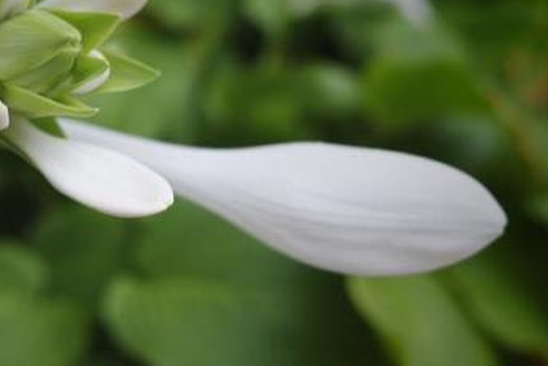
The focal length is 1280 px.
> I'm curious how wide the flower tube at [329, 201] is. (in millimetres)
Around 20 millimetres.
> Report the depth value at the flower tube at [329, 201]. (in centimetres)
Around 20.8 centimetres.
